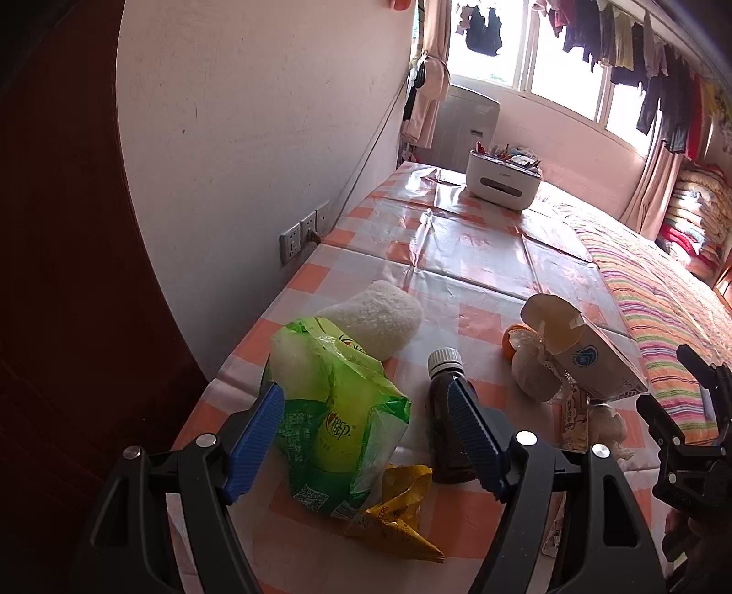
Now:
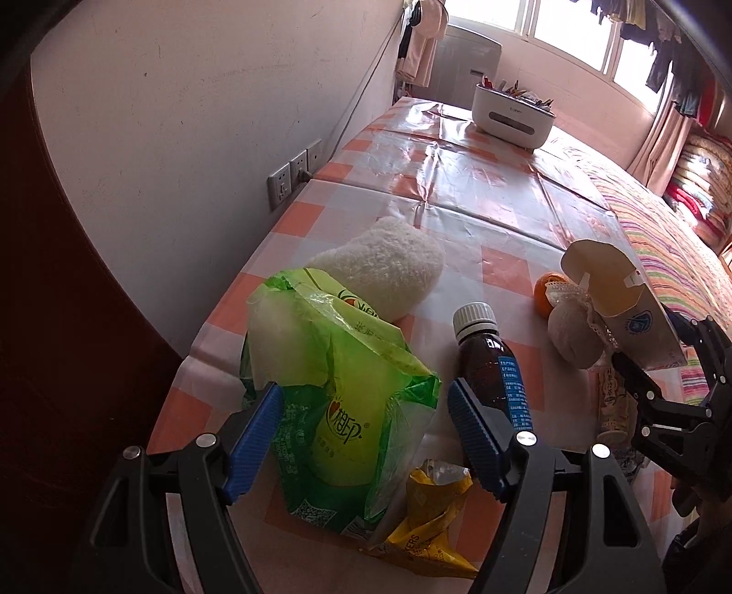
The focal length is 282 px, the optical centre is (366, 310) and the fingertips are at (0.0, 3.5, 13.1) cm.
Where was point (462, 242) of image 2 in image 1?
[444, 301]
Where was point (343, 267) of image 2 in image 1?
[343, 318]
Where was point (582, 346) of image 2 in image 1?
[540, 381]
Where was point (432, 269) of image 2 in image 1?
[411, 322]
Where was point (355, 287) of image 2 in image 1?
[351, 333]
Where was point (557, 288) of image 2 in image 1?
[518, 334]
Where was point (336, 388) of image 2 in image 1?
[334, 402]
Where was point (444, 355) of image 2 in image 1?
[419, 389]
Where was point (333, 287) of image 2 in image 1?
[335, 332]
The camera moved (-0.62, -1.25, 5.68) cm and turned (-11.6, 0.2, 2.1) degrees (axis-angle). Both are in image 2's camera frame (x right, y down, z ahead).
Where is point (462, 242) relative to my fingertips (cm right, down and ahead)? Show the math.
Same point in image 1: (444, 301)
Lens distortion: too large to triangulate
Depth by eye ≈ 26.9 cm
Right of the camera ≈ 9.8 cm
Down from the camera ≈ -7.0 cm
From the fingertips = (right, down, depth) − fingertips = (9.8, -7.0, 26.9) − (0.0, 3.5, 13.1) = (9.8, -10.5, 13.8) cm
Between the fingers? no
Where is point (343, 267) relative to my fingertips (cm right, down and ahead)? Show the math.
Same point in image 1: (343, 318)
Lens distortion: small
Without the rotation = (343, 318) rotated by (11.6, -0.2, -2.1) degrees = (341, 261)
Disparity in y = 261 − 267 = -6 px, too small to triangulate
Depth by eye ≈ 17.4 cm
Right of the camera = (x − centre x) × depth / focal length = (343 − 366) × 17.4 / 282 = -1.4 cm
Down from the camera = (y − centre y) × depth / focal length = (267 − 310) × 17.4 / 282 = -2.7 cm
From the fingertips = (right, down, depth) − fingertips = (-1.4, -2.7, 17.4) − (0.0, 3.5, 13.1) = (-1.4, -6.2, 4.3) cm
Between the fingers? no
